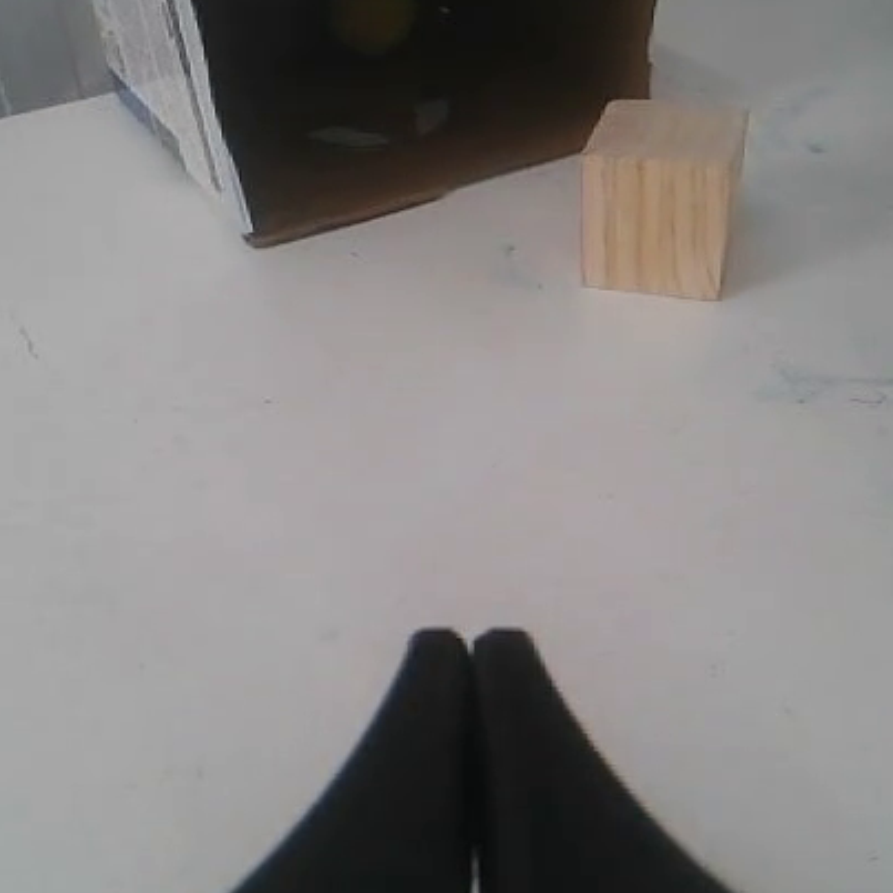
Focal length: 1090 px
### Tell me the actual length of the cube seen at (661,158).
I'd say 8.3 cm.

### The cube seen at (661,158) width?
Somewhere near 5.9 cm.

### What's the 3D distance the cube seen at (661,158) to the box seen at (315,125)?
My estimate is 24.4 cm.

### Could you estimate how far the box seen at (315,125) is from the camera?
Depth: 60.7 cm.

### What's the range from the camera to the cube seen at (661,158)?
Maybe 43.1 cm.

